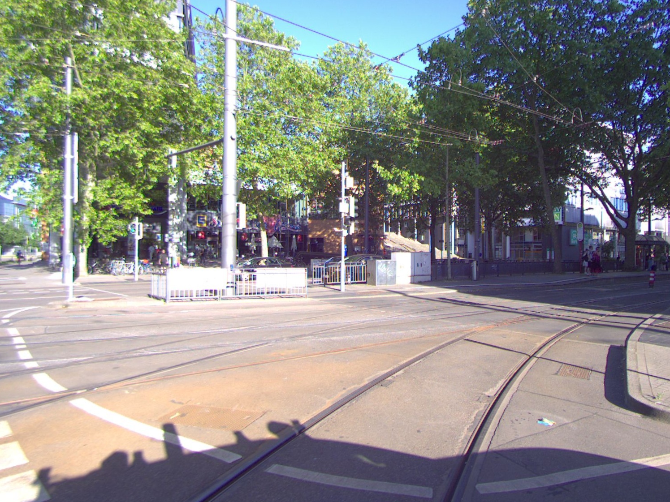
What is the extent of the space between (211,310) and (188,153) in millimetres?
22280

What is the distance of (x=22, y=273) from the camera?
2741 centimetres

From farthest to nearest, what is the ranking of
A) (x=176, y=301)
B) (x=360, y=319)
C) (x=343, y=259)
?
(x=343, y=259), (x=176, y=301), (x=360, y=319)

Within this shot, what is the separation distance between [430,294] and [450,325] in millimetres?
6204

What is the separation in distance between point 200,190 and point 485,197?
35.6m

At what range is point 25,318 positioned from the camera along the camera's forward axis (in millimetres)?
9977

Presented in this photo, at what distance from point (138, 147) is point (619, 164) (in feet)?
116

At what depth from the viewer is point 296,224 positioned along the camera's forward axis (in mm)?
68760

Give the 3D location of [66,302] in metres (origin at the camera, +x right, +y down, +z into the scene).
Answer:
(-7.03, 1.32, 12.18)

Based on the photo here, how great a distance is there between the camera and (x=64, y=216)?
2436 centimetres

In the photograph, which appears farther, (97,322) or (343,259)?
(343,259)

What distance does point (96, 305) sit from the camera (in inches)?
472

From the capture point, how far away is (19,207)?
90.8 ft

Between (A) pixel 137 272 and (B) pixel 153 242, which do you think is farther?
(B) pixel 153 242

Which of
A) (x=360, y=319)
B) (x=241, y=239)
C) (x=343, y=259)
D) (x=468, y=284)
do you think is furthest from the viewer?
(x=241, y=239)

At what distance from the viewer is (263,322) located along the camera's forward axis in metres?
9.29

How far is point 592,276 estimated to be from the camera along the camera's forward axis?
2380 centimetres

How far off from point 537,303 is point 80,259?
27.2 metres

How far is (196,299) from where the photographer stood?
13.0m

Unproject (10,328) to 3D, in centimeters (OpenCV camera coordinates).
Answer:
(-599, 139, 867)

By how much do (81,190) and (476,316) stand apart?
2678 centimetres

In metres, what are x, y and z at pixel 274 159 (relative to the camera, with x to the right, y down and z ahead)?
(-4.10, -6.10, 30.85)

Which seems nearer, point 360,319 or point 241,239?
point 360,319
